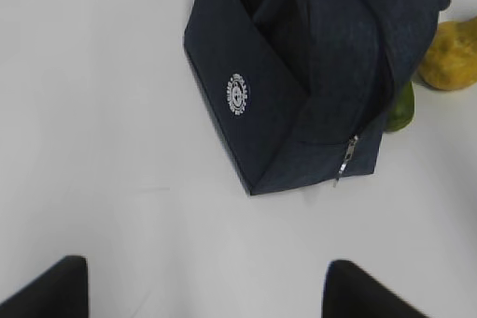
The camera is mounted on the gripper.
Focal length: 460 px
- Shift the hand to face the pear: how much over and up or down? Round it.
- Right: 16 centimetres; up: 4 centimetres.
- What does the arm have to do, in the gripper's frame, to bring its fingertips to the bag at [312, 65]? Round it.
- Right: 4 centimetres; up: 4 centimetres; forward: 9 centimetres.
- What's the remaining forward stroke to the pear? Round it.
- 19 centimetres.
